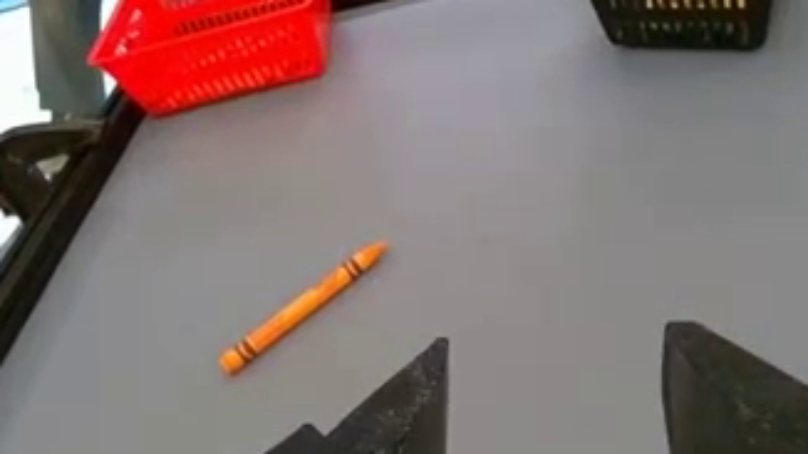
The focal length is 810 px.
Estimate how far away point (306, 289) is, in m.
0.379
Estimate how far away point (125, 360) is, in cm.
37.2
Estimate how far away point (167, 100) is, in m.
0.536
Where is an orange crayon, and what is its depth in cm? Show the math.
Location: (303, 308)
Edge pixels: (221, 369), (384, 245)
Size in pixels = √((384 - 221)² + (369 - 245)²) = 205 px
True size ≈ 9.2 cm
Distance = focal length · true size / size in pixels = 810 · 9.2 / 205 = 36.4 cm
